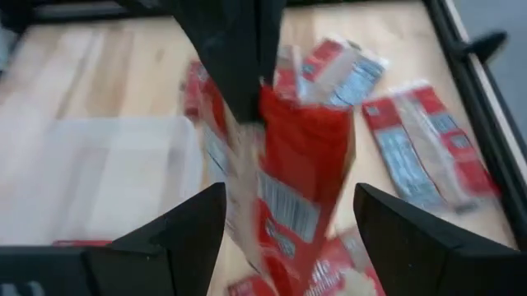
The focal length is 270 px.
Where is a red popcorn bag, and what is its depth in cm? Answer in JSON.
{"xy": [436, 168], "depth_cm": 30.0}
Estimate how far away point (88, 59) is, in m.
0.443
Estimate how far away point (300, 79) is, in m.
0.390
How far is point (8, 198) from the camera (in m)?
0.341
